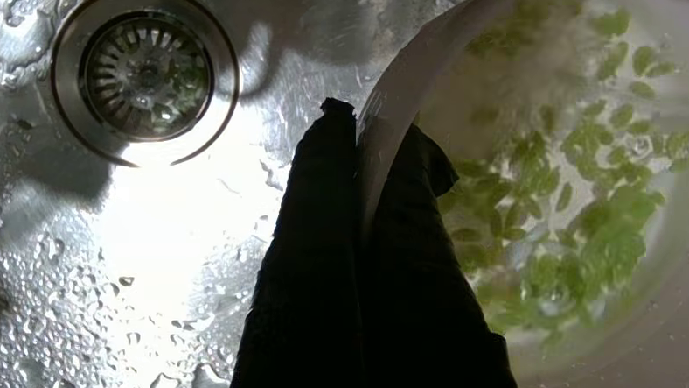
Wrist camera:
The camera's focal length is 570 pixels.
point x=221, y=3 depth:
36 centimetres
range point x=184, y=272 to point x=107, y=112:
13 centimetres
depth to point x=143, y=149:
38 centimetres
Euclidean point x=143, y=149–point x=107, y=283:
10 centimetres
depth of point x=107, y=112:
36 centimetres
